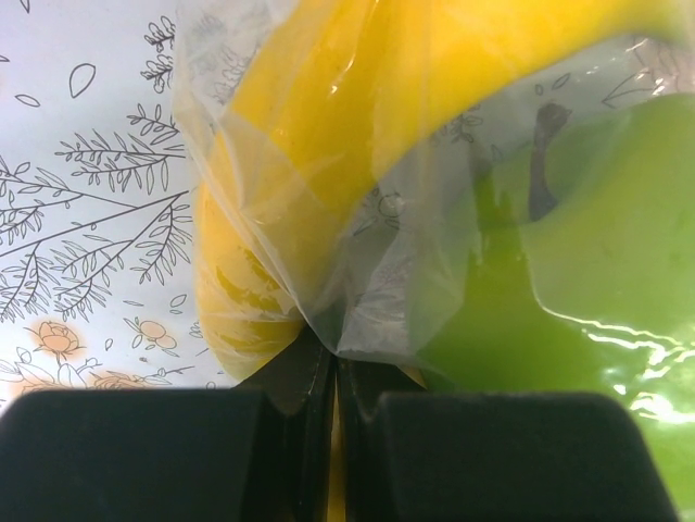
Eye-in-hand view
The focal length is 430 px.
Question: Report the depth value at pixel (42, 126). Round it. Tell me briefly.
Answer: The picture puts pixel (42, 126) at a depth of 12 centimetres.

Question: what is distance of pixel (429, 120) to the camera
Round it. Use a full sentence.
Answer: The distance from the camera to pixel (429, 120) comes out to 11 centimetres.

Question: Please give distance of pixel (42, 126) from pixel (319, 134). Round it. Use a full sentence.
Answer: The actual distance between pixel (42, 126) and pixel (319, 134) is close to 8 centimetres.

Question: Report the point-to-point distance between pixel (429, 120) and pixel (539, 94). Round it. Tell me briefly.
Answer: Going straight from pixel (429, 120) to pixel (539, 94) covers 3 centimetres.

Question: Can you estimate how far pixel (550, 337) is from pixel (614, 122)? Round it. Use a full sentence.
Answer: The vector from pixel (614, 122) to pixel (550, 337) has a length of 6 centimetres.

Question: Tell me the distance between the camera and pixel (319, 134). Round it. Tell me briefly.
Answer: Pixel (319, 134) lies at roughly 11 centimetres from the camera.

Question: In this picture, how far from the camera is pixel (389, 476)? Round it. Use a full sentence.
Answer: In this image, the depth of pixel (389, 476) is roughly 3 centimetres.

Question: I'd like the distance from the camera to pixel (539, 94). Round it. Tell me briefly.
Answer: The distance from the camera to pixel (539, 94) is 10 centimetres.

